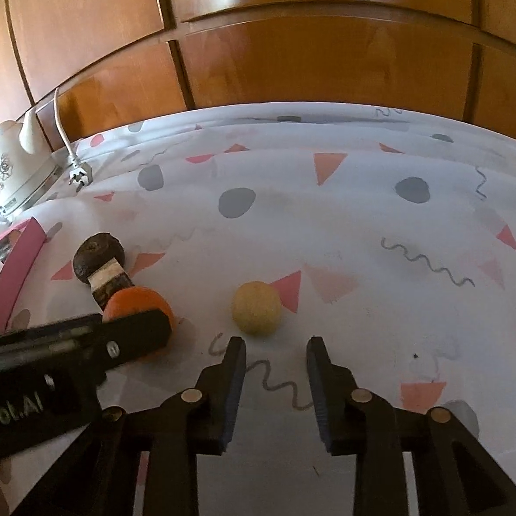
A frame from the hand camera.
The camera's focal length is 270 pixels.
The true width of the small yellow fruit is 1.0 in.
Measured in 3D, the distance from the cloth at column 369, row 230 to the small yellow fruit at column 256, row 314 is 3.8 in.
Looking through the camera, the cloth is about 6.6 in away.
